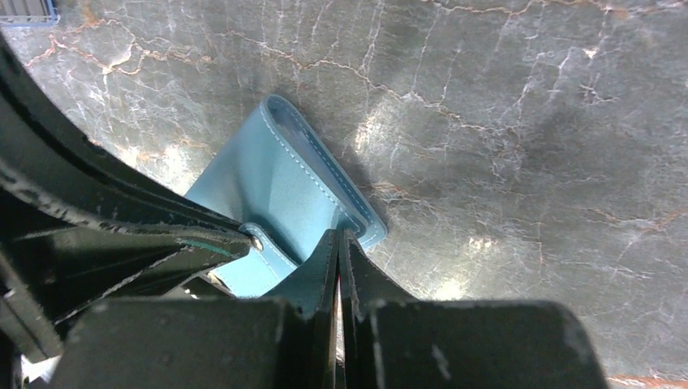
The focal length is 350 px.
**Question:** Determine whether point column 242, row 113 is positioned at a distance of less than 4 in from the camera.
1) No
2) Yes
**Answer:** 1)

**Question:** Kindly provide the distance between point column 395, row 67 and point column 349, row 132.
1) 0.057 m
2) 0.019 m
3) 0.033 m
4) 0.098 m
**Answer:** 3)

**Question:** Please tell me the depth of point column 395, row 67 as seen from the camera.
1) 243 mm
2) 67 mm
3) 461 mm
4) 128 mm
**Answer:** 4)

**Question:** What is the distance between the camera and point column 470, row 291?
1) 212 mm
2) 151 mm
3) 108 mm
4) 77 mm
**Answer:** 2)

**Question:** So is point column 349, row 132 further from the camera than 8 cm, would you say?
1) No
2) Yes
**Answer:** 2)

